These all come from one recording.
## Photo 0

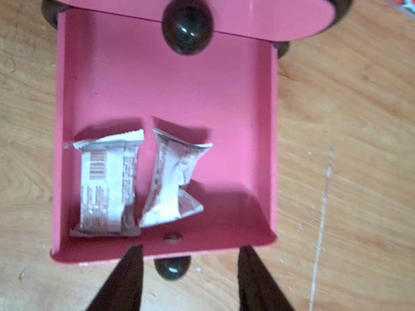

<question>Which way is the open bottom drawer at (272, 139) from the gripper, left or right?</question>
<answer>Right</answer>
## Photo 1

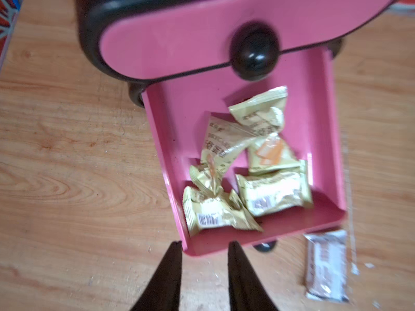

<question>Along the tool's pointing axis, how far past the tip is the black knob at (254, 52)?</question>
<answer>2.2 in</answer>
